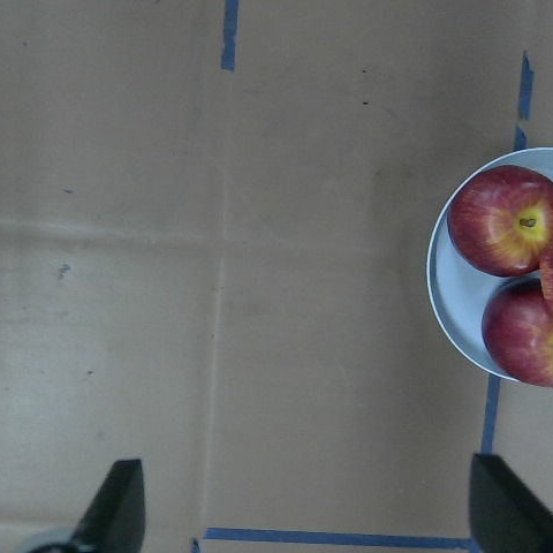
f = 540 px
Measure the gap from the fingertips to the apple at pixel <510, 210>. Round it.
0.27 m.
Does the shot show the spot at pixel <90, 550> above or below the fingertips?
Below.
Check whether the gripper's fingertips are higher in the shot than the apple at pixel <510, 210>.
No.
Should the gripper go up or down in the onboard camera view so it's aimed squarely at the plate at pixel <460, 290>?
Up.
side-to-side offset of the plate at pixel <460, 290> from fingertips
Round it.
Right: 0.14 m.
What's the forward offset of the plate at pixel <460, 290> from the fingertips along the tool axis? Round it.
0.27 m.
